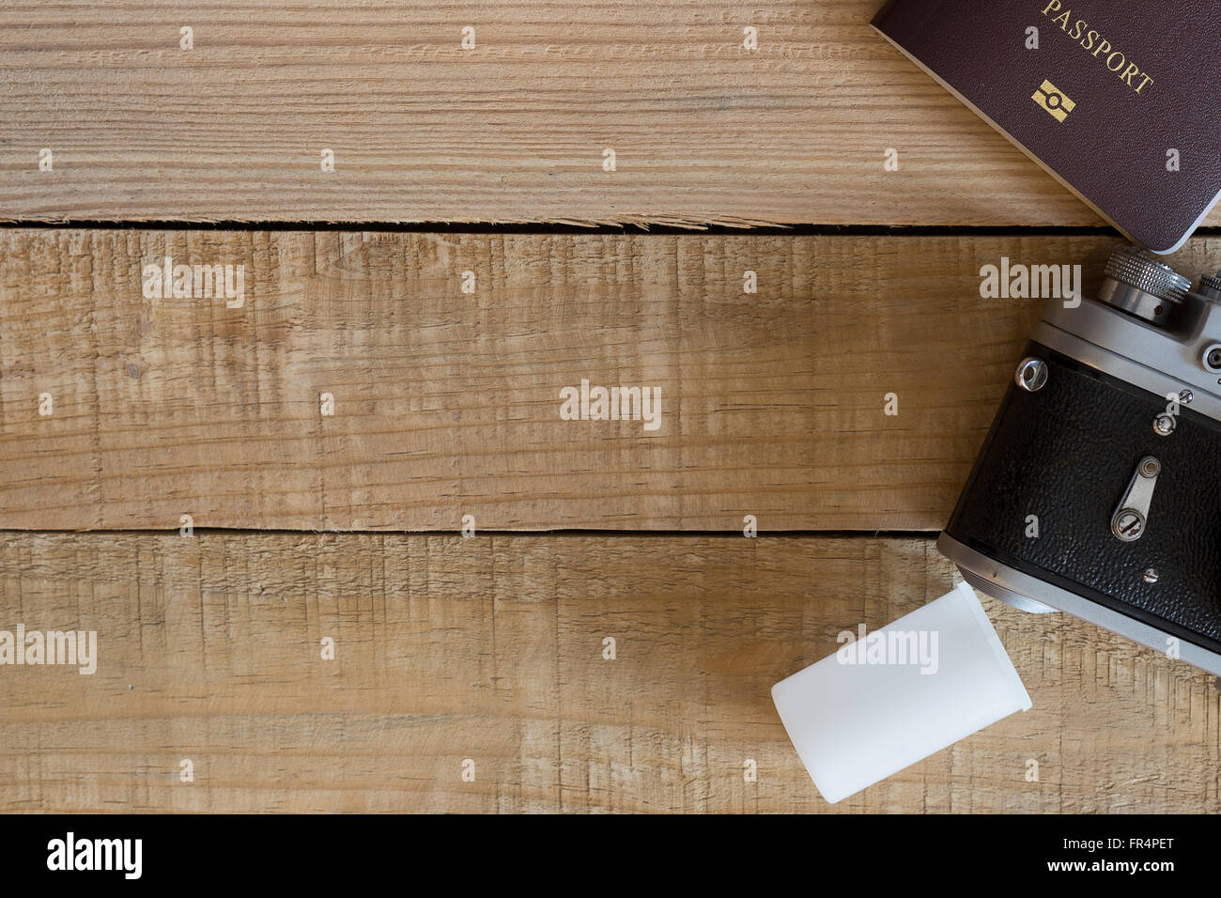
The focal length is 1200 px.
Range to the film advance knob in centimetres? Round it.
28 centimetres
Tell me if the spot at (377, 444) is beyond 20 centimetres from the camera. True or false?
true
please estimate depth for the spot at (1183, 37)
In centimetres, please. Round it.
29 centimetres
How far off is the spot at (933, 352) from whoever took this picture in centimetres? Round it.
31 centimetres
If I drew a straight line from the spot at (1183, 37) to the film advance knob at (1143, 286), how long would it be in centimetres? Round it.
6 centimetres
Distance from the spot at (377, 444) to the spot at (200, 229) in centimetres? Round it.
7 centimetres
